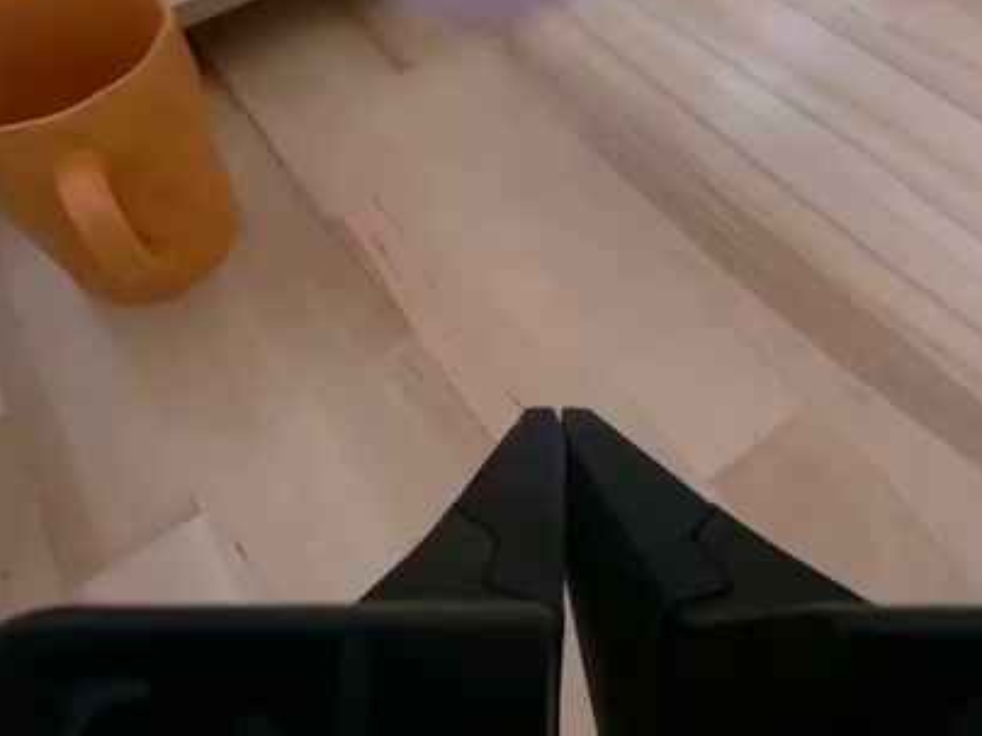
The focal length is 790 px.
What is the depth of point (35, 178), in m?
0.242
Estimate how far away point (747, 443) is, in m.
0.260
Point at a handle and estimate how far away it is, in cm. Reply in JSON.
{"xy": [98, 217], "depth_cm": 23.5}
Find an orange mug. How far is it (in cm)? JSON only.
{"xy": [49, 71], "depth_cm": 28.9}
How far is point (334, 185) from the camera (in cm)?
34.4
